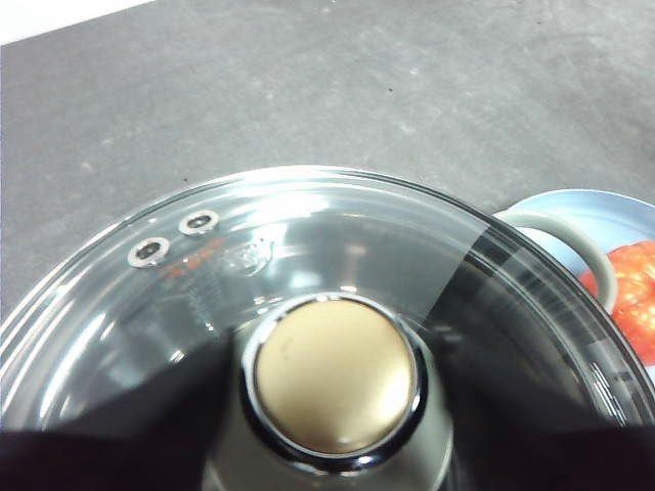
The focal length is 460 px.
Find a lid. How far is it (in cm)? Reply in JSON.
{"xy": [340, 275], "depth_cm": 21.6}
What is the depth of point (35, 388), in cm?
16.8
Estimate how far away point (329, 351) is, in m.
0.114
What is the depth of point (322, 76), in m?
0.496
